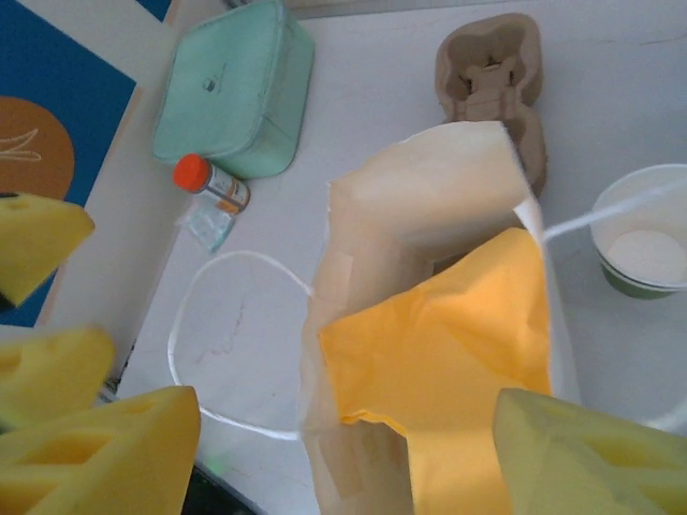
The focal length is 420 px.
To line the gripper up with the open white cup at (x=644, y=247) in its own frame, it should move 0.27 m to the right and 0.09 m down.
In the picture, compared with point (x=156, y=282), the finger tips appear lower.
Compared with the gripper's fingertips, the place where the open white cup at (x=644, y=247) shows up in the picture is higher.
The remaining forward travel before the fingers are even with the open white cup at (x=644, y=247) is 0.27 m.
